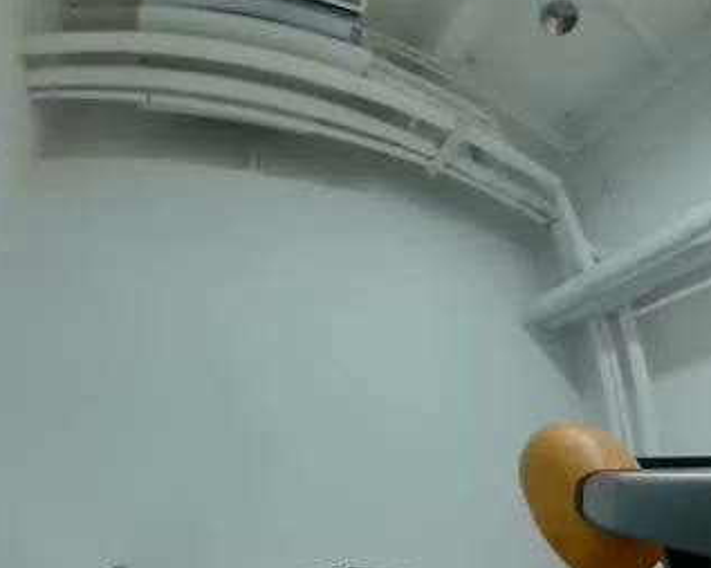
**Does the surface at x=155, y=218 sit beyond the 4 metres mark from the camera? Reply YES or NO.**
NO

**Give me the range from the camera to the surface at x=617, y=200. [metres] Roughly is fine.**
It's roughly 2.0 metres from the lens.

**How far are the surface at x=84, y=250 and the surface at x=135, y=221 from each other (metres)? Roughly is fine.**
Estimated: 0.3 metres.

